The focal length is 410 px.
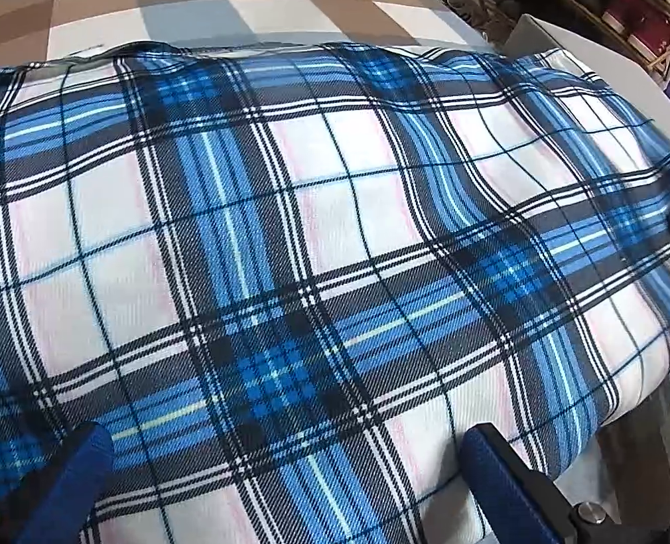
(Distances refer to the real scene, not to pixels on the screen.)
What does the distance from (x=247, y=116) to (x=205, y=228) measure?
39 millimetres

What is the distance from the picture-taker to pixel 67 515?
0.059 m

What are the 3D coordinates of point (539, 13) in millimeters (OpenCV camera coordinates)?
(668, -832, 995)

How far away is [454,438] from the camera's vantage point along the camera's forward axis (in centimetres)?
10.3

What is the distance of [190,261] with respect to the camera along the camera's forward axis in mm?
103

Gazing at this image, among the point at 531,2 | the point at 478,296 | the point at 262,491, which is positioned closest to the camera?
the point at 262,491

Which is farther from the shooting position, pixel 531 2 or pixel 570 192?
pixel 531 2

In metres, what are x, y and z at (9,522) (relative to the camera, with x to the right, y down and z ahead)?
(-0.057, 0.043, 0.045)

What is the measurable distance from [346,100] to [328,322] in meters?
0.075

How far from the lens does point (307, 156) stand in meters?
0.120

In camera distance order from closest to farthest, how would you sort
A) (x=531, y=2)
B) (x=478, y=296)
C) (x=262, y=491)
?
(x=262, y=491) → (x=478, y=296) → (x=531, y=2)

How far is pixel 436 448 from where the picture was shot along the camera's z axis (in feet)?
0.332

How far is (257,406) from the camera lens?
0.319 feet

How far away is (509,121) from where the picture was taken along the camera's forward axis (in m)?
0.163

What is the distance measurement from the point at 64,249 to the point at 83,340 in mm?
26

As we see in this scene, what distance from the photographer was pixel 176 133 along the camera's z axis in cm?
10.9

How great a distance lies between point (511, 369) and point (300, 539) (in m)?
0.077

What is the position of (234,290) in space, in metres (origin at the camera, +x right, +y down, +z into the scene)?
(-0.026, 0.005, 0.106)

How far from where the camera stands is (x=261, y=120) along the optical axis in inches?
4.64

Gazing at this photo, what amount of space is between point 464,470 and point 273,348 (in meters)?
0.062

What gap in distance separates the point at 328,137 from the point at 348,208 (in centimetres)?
2.4

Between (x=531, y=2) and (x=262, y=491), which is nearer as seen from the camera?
(x=262, y=491)

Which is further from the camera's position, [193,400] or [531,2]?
[531,2]
